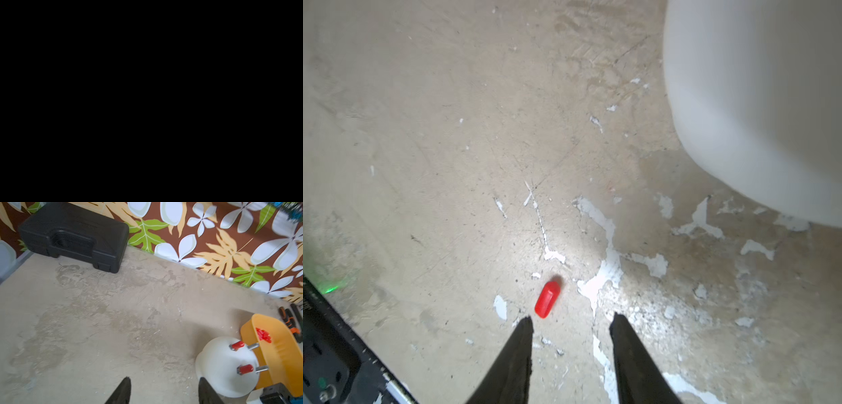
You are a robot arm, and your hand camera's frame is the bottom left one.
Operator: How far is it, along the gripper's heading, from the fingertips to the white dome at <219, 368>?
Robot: 11.6 cm
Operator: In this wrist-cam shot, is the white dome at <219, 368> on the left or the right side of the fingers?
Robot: Right
